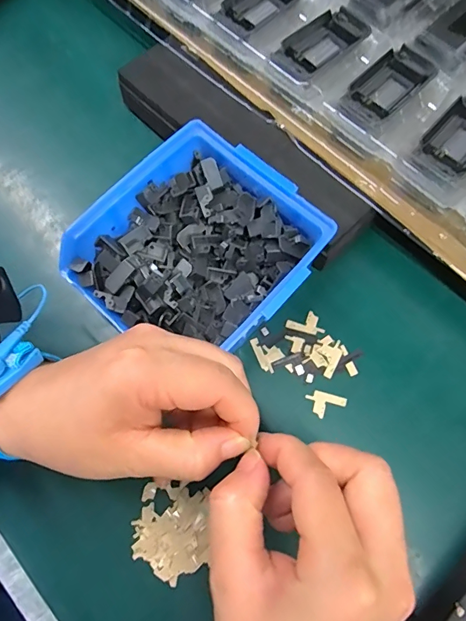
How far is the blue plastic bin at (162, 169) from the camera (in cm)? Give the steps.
Edges: (271, 167), (115, 328)
Physical size ≈ 14.9 cm
Size in pixels = √((271 - 115)² + (328 - 167)²) = 224 px
Focal length ≈ 420 px
Distance = focal length × physical size / size in pixels = 420 × 14.9 / 224 = 27.9 cm
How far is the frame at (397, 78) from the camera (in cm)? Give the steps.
Edges: (361, 110), (420, 56)
Physical size ≈ 5.6 cm
Size in pixels = √((420 - 361)² + (110 - 56)²) = 80 px
Distance = focal length × physical size / size in pixels = 420 × 5.6 / 80 = 29.4 cm
